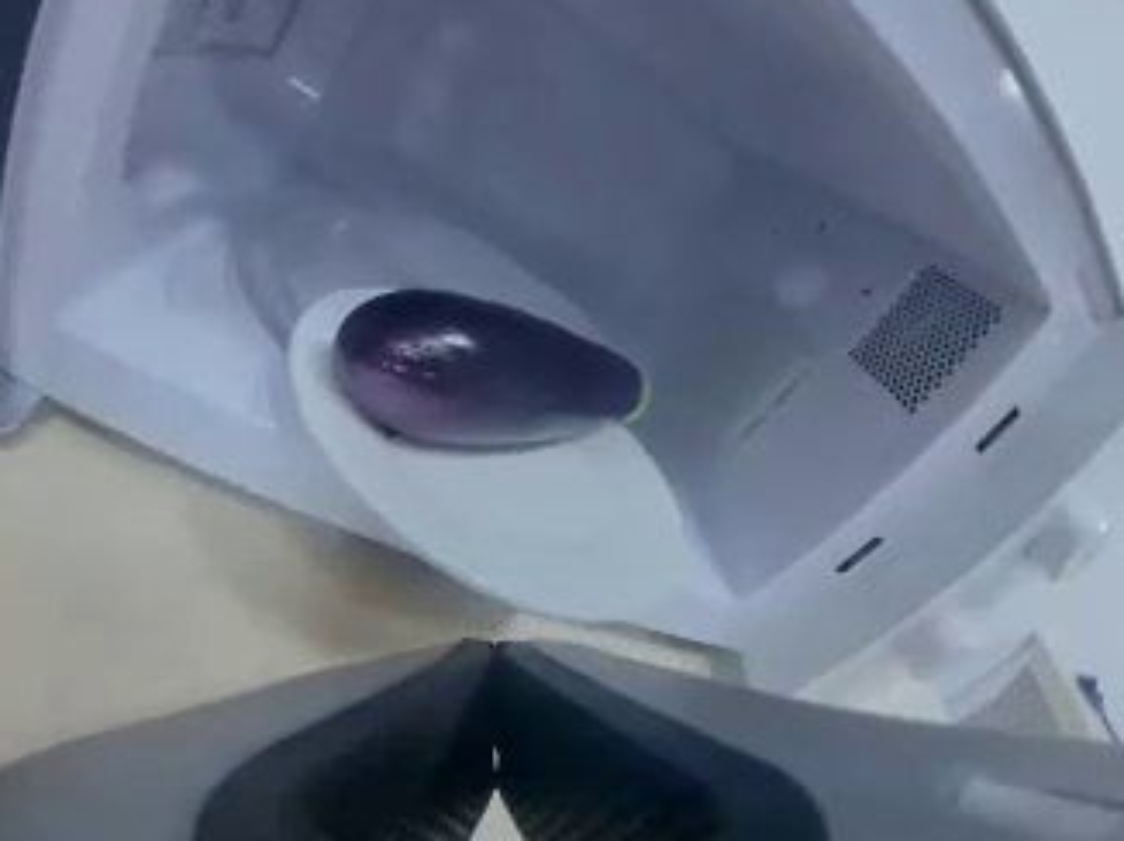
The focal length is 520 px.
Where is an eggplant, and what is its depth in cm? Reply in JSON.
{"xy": [456, 373], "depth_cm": 13.9}
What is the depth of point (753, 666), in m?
0.23
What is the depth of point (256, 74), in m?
0.24
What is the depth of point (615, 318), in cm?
40.4
